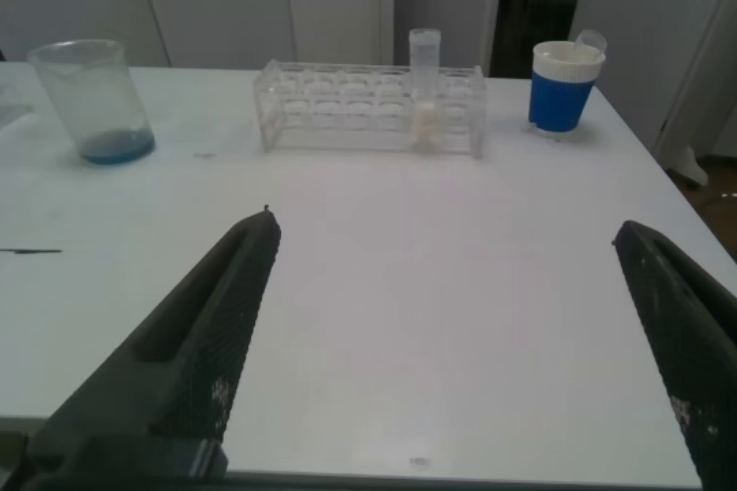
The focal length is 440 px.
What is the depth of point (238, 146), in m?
0.49
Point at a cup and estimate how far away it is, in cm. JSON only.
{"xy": [81, 67], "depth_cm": 39.4}
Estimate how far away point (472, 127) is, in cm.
48.2
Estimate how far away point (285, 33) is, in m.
1.32
